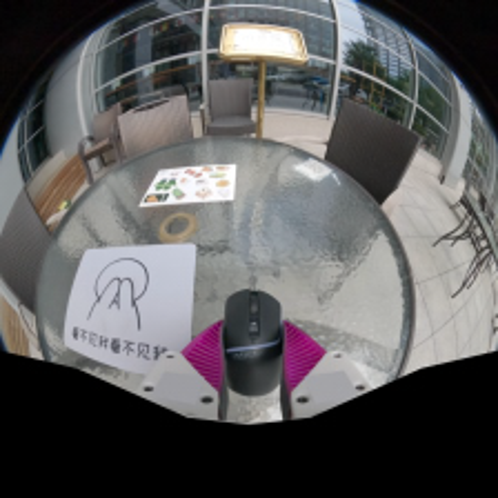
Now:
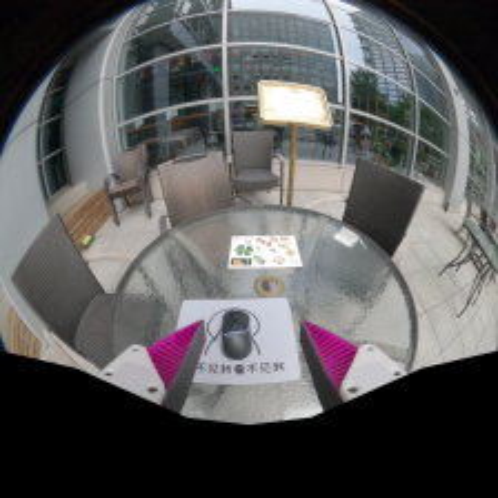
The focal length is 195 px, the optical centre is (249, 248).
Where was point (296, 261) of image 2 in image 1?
[228, 193]
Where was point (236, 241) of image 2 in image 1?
[161, 175]
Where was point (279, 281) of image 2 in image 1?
[190, 219]
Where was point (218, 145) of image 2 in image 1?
[199, 98]
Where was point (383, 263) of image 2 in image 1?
[365, 207]
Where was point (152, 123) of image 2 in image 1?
[129, 82]
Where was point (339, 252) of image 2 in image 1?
[298, 186]
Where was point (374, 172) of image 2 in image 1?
[361, 114]
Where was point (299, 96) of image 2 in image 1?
[269, 35]
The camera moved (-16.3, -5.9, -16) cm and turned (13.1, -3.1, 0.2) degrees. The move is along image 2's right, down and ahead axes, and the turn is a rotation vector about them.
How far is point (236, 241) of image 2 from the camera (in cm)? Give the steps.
Match in image 1: (161, 175)
Lens distortion: too large to triangulate
Estimated depth ≈ 65.9 cm
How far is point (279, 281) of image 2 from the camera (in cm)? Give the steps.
Match in image 1: (190, 219)
Lens distortion: small
Corrected for the turn = (190, 219) rotated by (-13.1, 3.1, -0.2) degrees = (202, 264)
Parallax in x = 202 - 279 = -77 px
Pixels from centre = 202 - 249 = -47 px
Depth = (focal length · move right - pixels from centre · move ahead) / parallax = (195 · (-16.3) - (-47) · (-16)) / (-77) = (-3178.5 - 752) / (-77) = -3930.5 / (-77) = 51.0 cm
